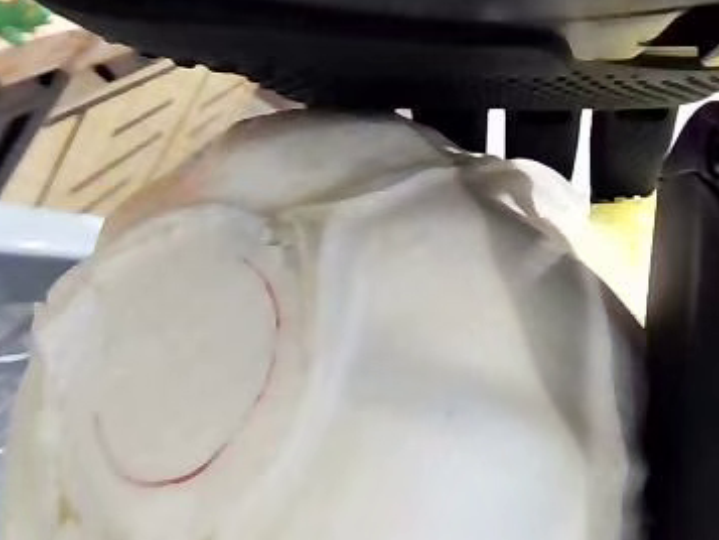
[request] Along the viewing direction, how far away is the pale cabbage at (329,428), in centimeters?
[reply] 6.6 centimeters from the camera.
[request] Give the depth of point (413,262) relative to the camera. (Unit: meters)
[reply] The depth is 0.069 meters.
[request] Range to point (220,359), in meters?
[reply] 0.073 meters from the camera.
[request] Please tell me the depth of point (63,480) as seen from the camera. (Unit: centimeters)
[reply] Close to 8.1 centimeters.
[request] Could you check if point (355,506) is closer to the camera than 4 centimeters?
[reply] no
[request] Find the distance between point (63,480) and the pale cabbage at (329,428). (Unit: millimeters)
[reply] That's roughly 35 millimeters.
